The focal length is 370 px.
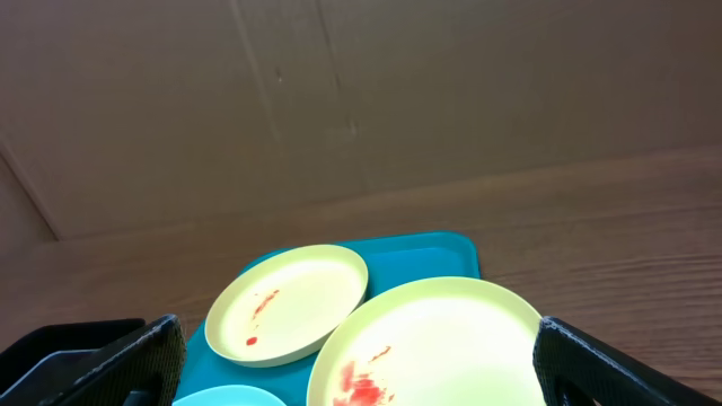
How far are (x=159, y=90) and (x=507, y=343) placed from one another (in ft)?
2.23

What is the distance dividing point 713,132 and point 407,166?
1.398 feet

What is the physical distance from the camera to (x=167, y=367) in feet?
0.29

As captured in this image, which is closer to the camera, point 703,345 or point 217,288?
point 703,345

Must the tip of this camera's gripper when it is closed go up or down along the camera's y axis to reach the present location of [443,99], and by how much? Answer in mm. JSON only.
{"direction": "up", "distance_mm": 191}

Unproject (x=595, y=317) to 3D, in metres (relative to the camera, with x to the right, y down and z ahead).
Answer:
(0.198, 0.097, 0.302)

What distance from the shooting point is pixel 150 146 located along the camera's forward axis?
71.5 cm

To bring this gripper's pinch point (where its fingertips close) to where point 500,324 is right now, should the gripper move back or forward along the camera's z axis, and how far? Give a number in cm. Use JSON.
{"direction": "forward", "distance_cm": 20.9}

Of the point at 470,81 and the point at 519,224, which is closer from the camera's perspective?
the point at 519,224

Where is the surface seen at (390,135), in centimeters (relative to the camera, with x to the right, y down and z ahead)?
(5.5, -10.8, 60.3)

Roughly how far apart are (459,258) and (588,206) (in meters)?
0.18

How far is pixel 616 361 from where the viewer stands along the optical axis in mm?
68

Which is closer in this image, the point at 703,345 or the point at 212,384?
the point at 703,345

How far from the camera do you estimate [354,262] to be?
43.2cm

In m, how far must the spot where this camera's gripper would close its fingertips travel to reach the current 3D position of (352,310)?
0.27

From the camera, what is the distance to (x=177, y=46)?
2.023 feet

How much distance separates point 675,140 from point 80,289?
3.128 feet

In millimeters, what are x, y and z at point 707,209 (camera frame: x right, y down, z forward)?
(374, 8, 387)

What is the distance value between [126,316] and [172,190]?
0.32 meters

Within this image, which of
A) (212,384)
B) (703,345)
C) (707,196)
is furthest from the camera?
(707,196)

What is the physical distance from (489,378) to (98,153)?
2.717ft

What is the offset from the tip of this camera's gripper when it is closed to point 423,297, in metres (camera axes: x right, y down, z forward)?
(0.063, 0.056, 0.254)

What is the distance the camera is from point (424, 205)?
560 mm

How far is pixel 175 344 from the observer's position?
3.58 inches

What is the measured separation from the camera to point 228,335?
15.27 inches

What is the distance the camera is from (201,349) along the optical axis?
386 millimetres

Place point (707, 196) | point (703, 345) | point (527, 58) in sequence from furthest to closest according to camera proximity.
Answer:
point (527, 58), point (707, 196), point (703, 345)
